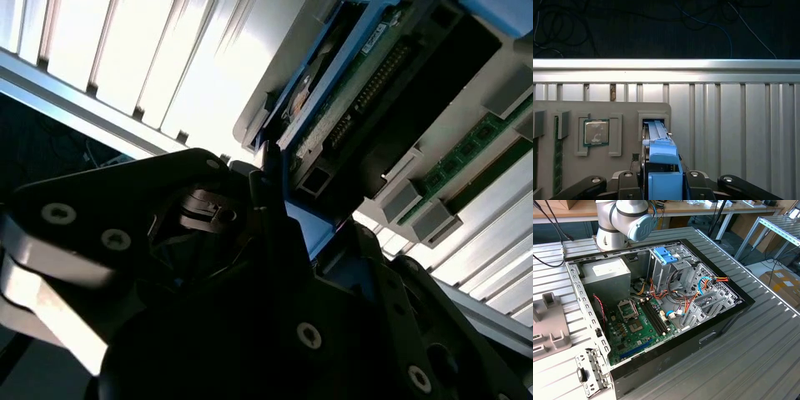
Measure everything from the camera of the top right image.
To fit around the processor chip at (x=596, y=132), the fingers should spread 0.035 m.
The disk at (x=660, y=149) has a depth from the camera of 0.124 m.
